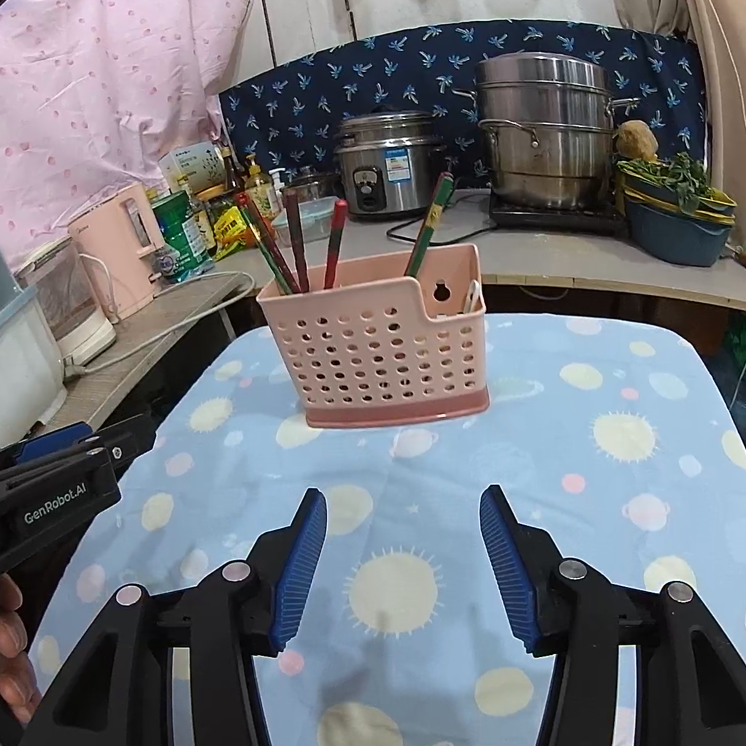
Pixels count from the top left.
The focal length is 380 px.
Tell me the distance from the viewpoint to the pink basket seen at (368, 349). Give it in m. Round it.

0.31 metres.

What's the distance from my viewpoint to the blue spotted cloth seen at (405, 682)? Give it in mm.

189 millimetres.

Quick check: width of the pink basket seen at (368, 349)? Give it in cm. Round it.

18 centimetres.

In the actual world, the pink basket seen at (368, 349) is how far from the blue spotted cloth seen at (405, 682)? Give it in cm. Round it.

25 centimetres.

